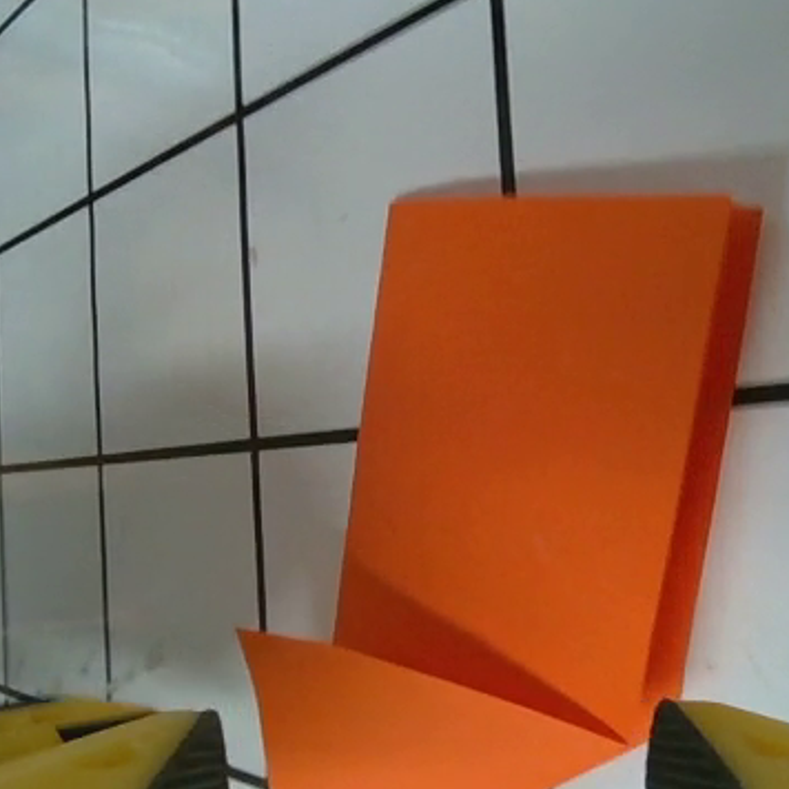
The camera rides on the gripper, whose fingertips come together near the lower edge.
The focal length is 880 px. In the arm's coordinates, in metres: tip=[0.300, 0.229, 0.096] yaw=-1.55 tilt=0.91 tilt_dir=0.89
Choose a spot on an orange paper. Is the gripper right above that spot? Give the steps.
Orange paper: pixel (555, 351)
Spot straight below the gripper: (774, 643)
Offset right in the picture ≈ -0.039 m
Offset up in the picture ≈ 0.056 m
Picture right, in the arm's axes = (cos(yaw), sin(yaw)) = (cos(-1.55), sin(-1.55)) = (0.021, -1.000)
Picture up, in the arm's axes = (-sin(yaw), cos(yaw)) = (1.000, 0.021)
Move = offset right × picture right + offset up × picture up = -0.039 × (0.021, -1.000) + 0.056 × (1.000, 0.021) = (0.055, 0.040) m
New position = tip + move = (0.300, 0.229) + (0.055, 0.040) = (0.355, 0.269) m
Distance to move = √(0.055² + 0.040²) = 0.068 m
Lined up (within 0.02 m)? 0.068 ≥ 0.02, so no
